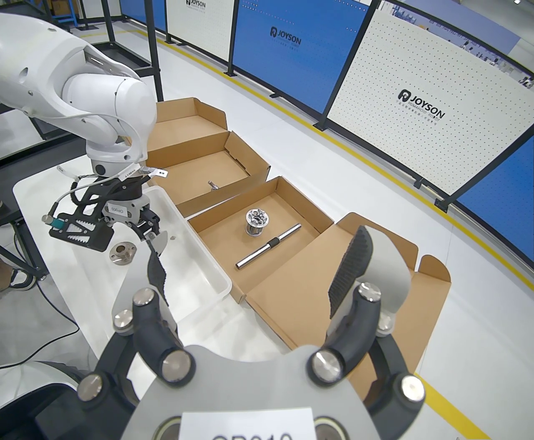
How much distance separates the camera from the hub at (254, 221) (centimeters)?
Roughly 51.4cm
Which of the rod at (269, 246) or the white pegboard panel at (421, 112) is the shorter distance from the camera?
The rod
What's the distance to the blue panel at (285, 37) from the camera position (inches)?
Roughly 70.5in
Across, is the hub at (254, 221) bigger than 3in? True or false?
False
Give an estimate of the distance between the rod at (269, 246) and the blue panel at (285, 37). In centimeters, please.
Roughly 216.0cm
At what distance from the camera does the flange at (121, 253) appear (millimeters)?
Roughly 421mm
